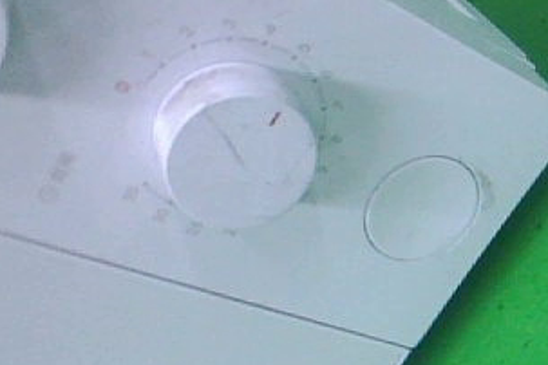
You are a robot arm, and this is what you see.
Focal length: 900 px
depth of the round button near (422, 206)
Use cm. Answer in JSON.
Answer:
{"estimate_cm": 25.0}
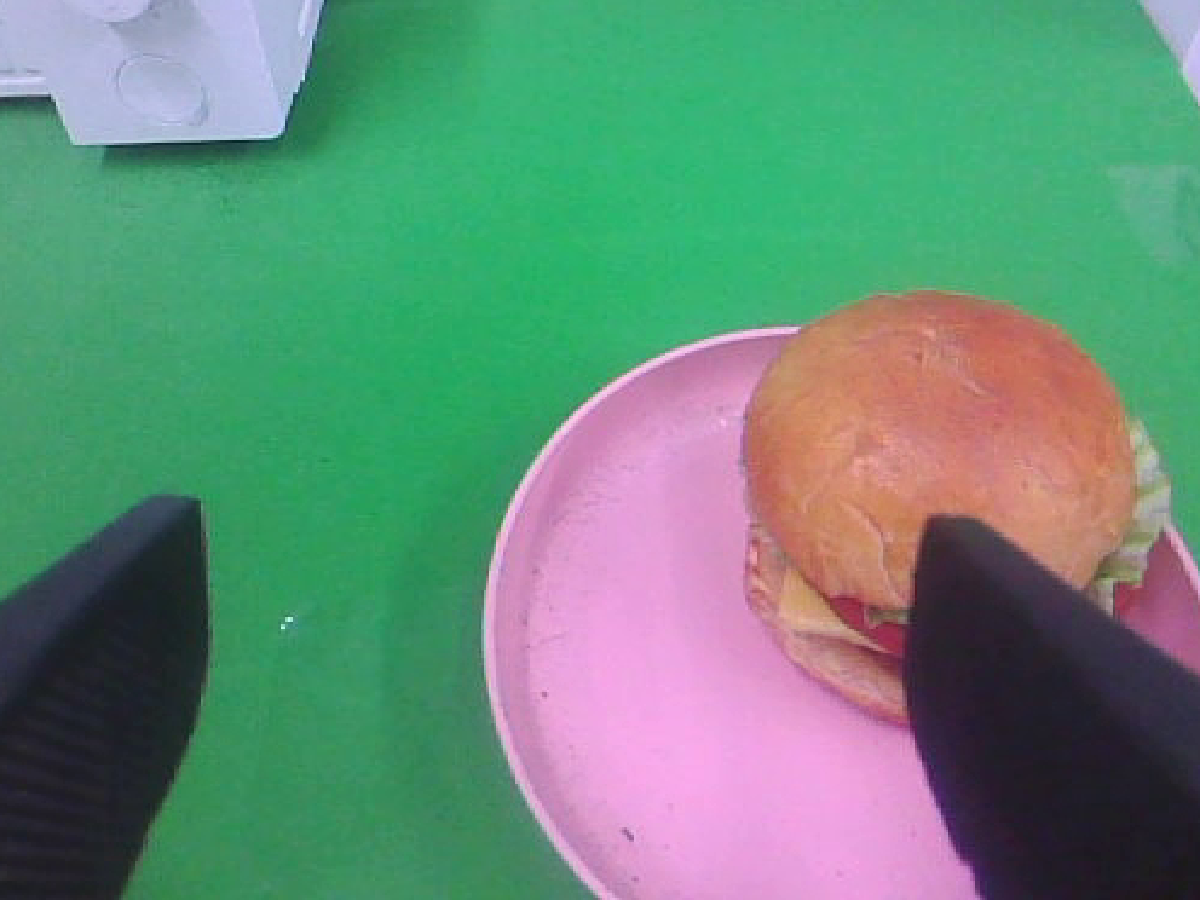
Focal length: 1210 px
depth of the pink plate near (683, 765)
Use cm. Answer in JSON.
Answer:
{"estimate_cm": 34.5}
